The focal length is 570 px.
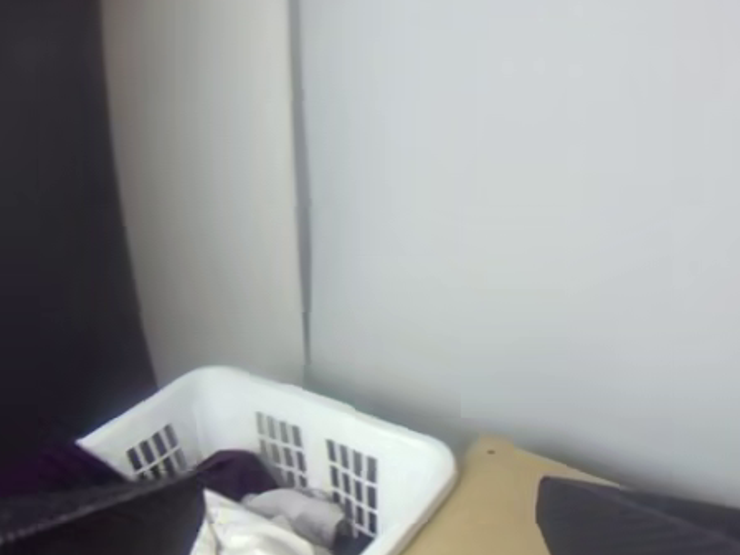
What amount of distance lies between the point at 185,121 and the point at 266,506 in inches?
26.41

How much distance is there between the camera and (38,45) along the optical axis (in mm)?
927

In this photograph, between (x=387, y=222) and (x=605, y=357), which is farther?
(x=387, y=222)

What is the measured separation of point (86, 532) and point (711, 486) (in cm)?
71.5

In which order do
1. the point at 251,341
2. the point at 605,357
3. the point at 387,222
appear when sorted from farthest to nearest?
the point at 251,341 → the point at 387,222 → the point at 605,357

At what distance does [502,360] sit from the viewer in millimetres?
711

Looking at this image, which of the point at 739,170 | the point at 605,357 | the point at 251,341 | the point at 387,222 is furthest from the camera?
the point at 251,341

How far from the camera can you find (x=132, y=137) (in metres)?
1.08

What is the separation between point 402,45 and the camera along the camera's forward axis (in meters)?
0.66

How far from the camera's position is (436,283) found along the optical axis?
737 millimetres

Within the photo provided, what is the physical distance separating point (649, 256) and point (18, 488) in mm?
745

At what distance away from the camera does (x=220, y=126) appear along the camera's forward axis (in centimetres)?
90.5

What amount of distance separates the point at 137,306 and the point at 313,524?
83.1 cm

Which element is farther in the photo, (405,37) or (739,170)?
(405,37)

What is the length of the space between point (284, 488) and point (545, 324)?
388 mm

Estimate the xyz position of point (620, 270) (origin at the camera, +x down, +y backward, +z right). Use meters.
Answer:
(-0.013, -0.580, 0.272)

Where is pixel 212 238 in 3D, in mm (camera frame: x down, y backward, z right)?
(-75, -1018, -288)

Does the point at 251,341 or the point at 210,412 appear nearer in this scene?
the point at 210,412

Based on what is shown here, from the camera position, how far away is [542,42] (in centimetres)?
55.4

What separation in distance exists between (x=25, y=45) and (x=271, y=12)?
549 millimetres

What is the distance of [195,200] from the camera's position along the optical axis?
101.2cm

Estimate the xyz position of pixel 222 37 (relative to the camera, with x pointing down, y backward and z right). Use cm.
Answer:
(-39.0, -83.6, -23.3)

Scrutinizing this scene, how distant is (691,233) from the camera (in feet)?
1.70
